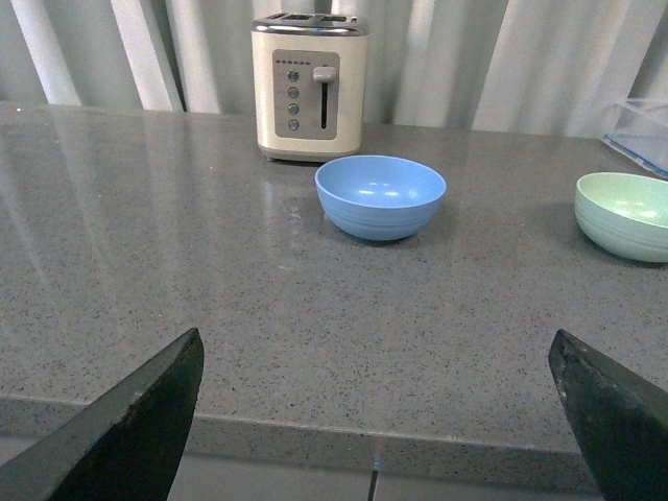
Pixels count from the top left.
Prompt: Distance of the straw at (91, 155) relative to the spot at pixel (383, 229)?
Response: Not found

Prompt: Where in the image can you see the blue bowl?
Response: (381, 197)

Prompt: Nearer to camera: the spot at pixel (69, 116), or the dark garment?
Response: Not visible

